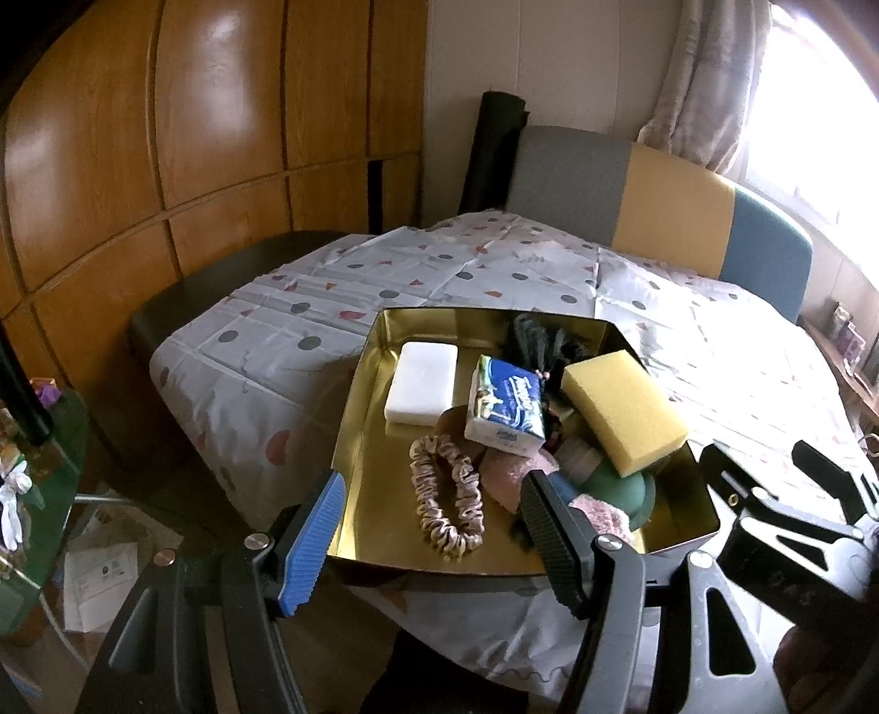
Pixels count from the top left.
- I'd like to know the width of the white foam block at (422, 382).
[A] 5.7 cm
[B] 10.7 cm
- [A] 5.7 cm
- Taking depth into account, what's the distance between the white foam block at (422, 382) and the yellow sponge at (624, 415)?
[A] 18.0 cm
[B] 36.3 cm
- [A] 18.0 cm
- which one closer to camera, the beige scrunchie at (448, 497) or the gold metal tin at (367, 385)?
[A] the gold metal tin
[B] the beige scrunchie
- [B] the beige scrunchie
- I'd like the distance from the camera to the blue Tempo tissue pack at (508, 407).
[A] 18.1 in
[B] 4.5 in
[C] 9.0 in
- [C] 9.0 in
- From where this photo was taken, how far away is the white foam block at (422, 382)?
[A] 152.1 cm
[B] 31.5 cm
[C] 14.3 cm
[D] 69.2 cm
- [B] 31.5 cm
